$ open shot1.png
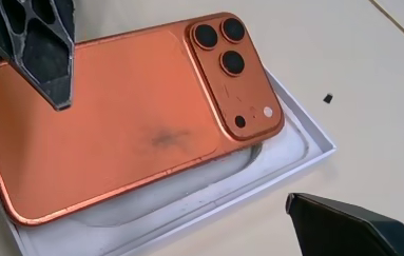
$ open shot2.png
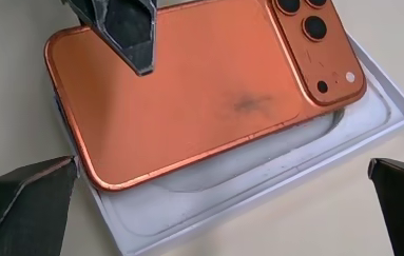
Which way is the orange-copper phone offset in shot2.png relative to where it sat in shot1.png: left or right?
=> Right.
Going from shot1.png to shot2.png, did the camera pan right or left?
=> Left.
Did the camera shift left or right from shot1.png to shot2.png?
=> Left.
